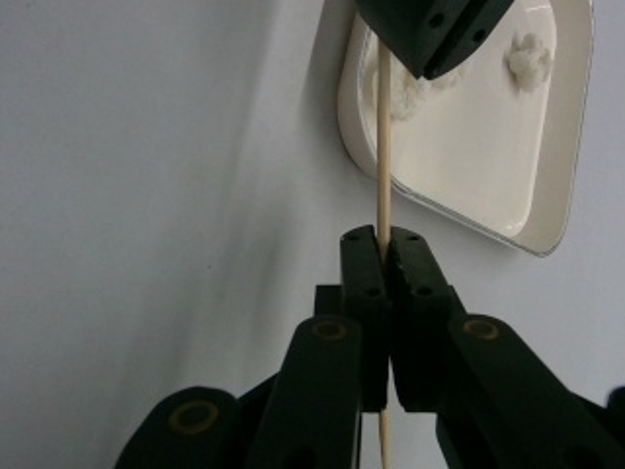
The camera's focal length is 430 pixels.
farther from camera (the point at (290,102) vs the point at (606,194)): the point at (606,194)
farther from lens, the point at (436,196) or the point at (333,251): the point at (436,196)
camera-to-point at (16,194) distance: 3.5 in
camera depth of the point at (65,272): 3.7 in
